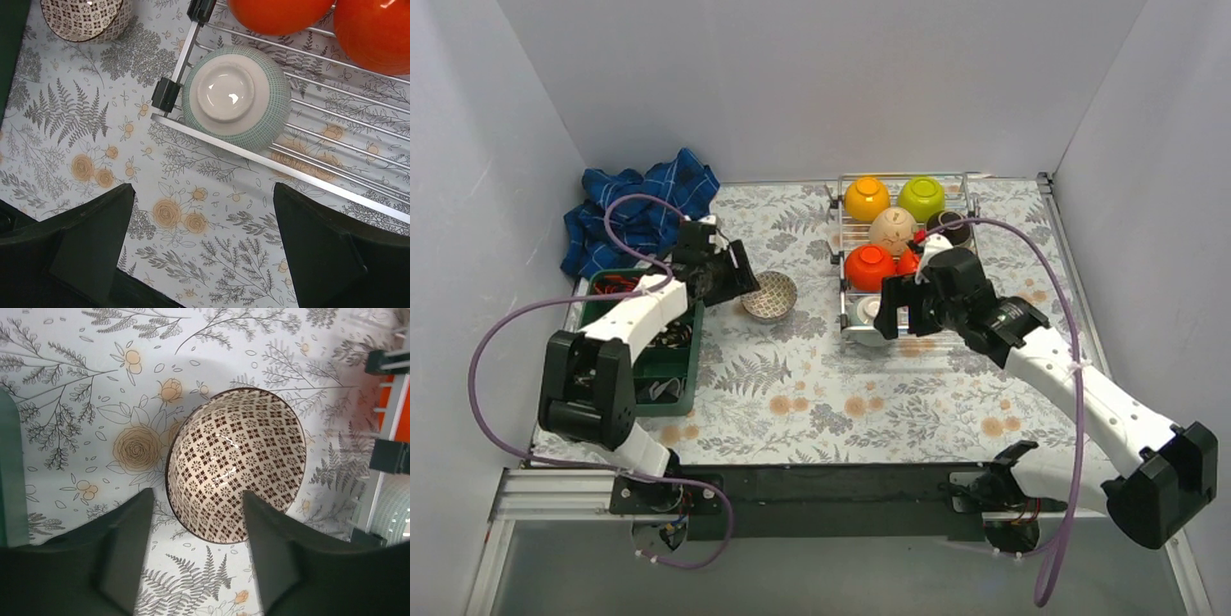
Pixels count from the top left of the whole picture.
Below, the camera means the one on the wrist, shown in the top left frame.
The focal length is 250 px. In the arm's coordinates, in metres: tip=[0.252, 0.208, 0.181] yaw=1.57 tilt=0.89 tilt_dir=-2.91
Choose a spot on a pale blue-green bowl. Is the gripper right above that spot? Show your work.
Pale blue-green bowl: pixel (236, 96)
Spot straight below the gripper: (241, 170)
Offset right in the picture ~ 0.009 m
Offset up in the picture ~ 0.067 m
Picture right, in the arm's axes = (cos(yaw), sin(yaw)) = (cos(1.57), sin(1.57)) = (0.001, 1.000)
Picture up, in the arm's axes = (-sin(yaw), cos(yaw)) = (-1.000, 0.001)
Move = offset right * picture right + offset up * picture up = 0.009 * (0.001, 1.000) + 0.067 * (-1.000, 0.001) = (-0.067, 0.009) m
Target = tip + move = (0.252, 0.208) + (-0.067, 0.009) = (0.185, 0.217) m
Distance to move = sqrt((-0.067)**2 + 0.009**2) = 0.068 m
Lined up (within 0.02 m)? 0.068 >= 0.02, so no
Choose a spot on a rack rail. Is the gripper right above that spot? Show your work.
Rack rail: pixel (288, 168)
Spot straight below the gripper: (241, 170)
Offset right in the picture ~ 0.051 m
Offset up in the picture ~ 0.009 m
Picture right, in the arm's axes = (cos(yaw), sin(yaw)) = (cos(1.57), sin(1.57)) = (0.001, 1.000)
Picture up, in the arm's axes = (-sin(yaw), cos(yaw)) = (-1.000, 0.001)
Move = offset right * picture right + offset up * picture up = 0.051 * (0.001, 1.000) + 0.009 * (-1.000, 0.001) = (-0.009, 0.051) m
Target = tip + move = (0.252, 0.208) + (-0.009, 0.051) = (0.243, 0.259) m
Distance to move = sqrt((-0.009)**2 + 0.051**2) = 0.052 m
Lined up (within 0.02 m)? 0.052 >= 0.02, so no
